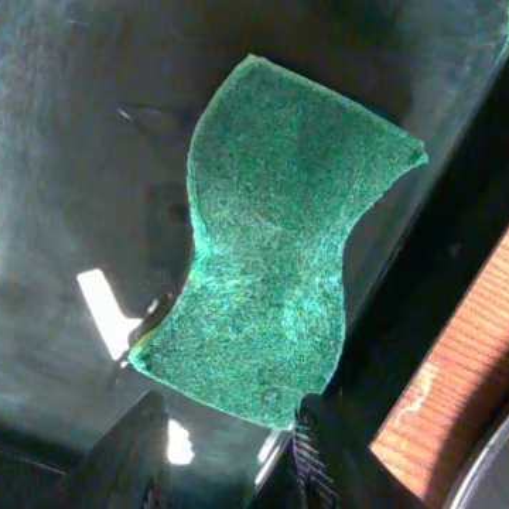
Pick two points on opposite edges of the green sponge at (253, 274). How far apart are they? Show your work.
True span ≈ 11.3 cm
Opposite edges: (198, 402), (334, 91)
Apparent span = √((334 - 198)² + (402 - 91)²) = 339 px
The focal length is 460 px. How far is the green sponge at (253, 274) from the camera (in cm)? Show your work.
Distance from the camera = focal length × true span / apparent span = 460 × 11.3 / 339 = 15.3 cm
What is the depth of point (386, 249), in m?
0.183
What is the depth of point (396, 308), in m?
0.173
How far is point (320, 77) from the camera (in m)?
0.165
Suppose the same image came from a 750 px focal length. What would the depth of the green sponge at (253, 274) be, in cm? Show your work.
Distance from the camera = focal length × true span / apparent span = 750 × 11.3 / 339 = 25.0 cm
